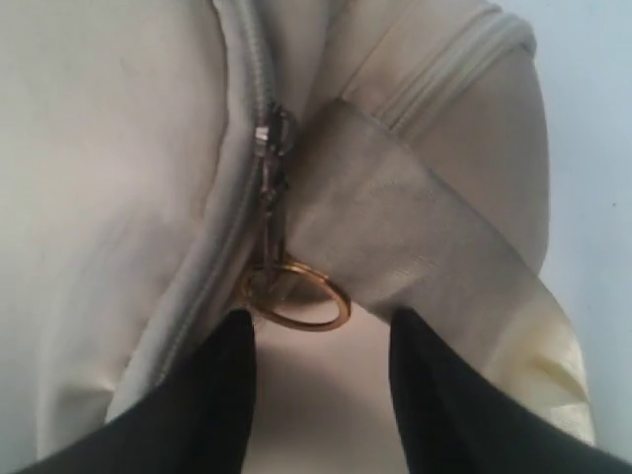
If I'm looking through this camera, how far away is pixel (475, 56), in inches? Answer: about 5.2 inches
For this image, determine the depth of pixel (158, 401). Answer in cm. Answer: about 7.8 centimeters
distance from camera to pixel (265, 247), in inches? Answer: about 4.5 inches
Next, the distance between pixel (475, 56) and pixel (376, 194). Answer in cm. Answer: about 4.7 centimeters
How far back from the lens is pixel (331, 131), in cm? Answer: about 12.6 centimeters
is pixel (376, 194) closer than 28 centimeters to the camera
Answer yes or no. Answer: yes
